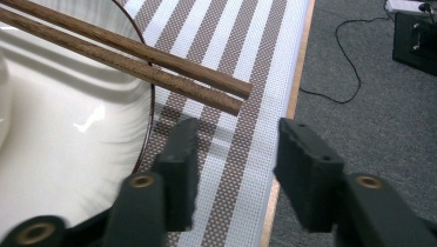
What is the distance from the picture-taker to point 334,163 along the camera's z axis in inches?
2.74

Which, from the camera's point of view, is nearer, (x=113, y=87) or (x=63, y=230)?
(x=63, y=230)

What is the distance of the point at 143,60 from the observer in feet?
0.422

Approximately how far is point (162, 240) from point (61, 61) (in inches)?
5.50

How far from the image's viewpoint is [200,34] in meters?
0.182

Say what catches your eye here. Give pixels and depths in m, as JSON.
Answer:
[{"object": "placemat", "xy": [231, 47], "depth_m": 0.181}]

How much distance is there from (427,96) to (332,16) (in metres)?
0.509

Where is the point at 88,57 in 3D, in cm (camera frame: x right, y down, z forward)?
(-6.4, -3.3, 12.5)

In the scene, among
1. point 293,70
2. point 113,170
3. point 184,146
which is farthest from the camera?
point 293,70

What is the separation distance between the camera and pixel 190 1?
0.637 ft

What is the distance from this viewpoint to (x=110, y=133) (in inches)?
5.21

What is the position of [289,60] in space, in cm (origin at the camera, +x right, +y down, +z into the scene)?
(5.1, -4.5, 18.4)

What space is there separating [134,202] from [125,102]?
8.7 cm

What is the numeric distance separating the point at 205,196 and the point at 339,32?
1188 mm

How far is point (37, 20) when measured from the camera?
0.150 meters

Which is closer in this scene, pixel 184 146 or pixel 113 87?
pixel 184 146

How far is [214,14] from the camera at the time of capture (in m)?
0.192

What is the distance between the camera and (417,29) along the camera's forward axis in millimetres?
1139
